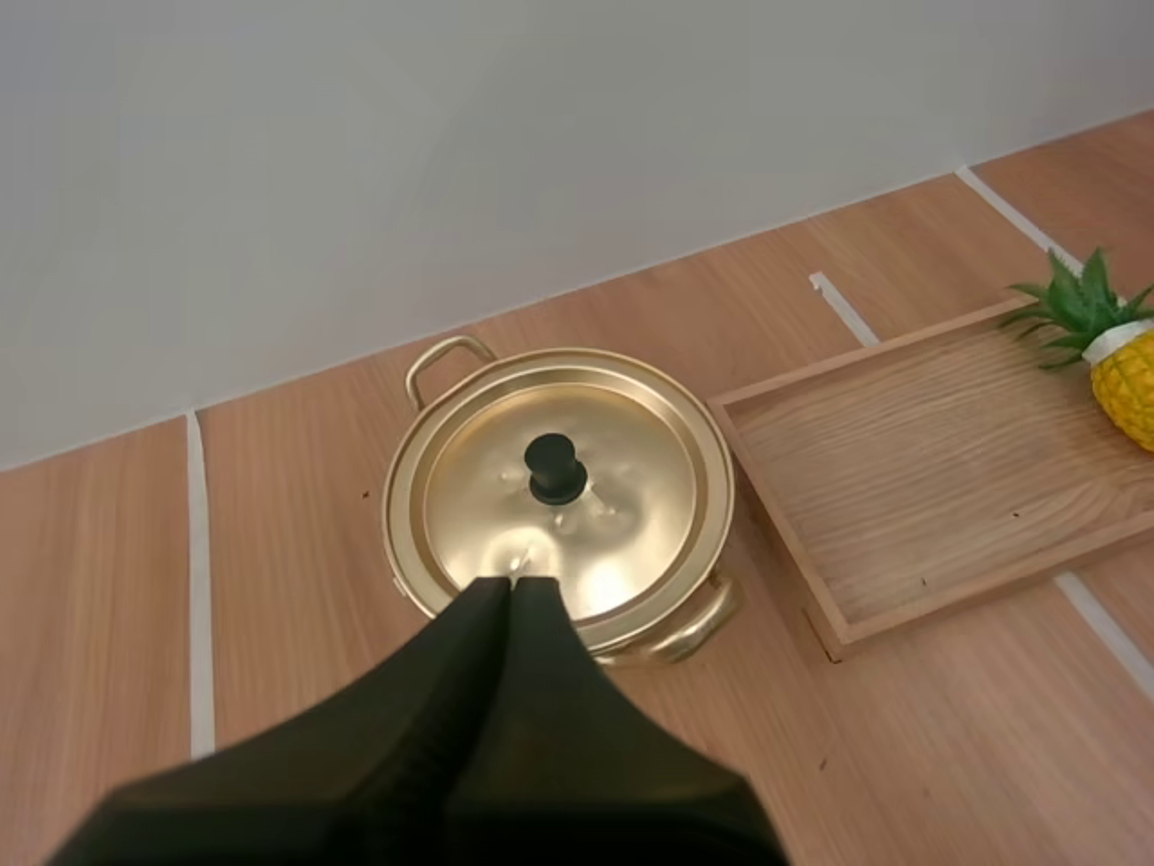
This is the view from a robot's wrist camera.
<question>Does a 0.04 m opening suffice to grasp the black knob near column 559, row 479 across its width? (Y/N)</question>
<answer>Y.</answer>
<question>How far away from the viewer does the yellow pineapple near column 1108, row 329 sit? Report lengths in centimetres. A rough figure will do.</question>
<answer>39 cm.</answer>
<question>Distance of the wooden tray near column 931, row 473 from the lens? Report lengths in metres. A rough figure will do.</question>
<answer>0.40 m.</answer>
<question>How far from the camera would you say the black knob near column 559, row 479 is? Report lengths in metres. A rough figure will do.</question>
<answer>0.32 m.</answer>
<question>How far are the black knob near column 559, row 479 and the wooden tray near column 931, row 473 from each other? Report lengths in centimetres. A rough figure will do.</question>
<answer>22 cm.</answer>
